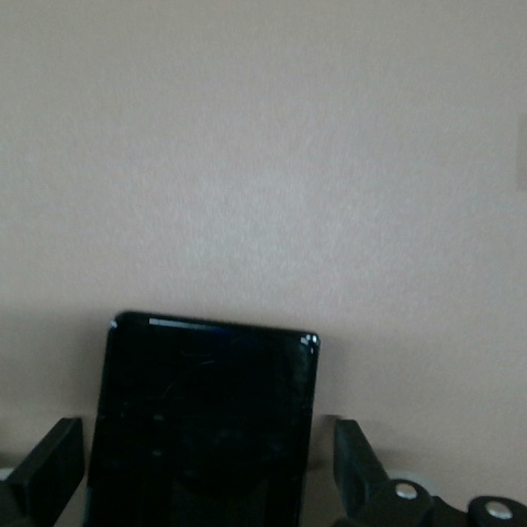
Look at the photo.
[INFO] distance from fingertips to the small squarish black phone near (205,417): 3 cm
